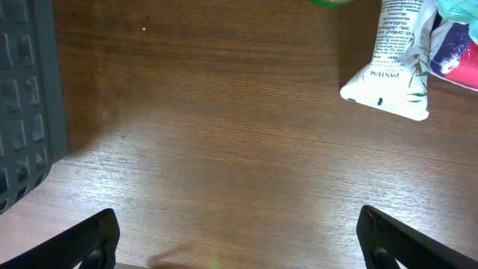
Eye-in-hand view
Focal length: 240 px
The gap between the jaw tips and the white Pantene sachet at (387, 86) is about 18.3 centimetres.
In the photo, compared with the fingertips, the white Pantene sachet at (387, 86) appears higher.
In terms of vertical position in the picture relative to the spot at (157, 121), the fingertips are further down.
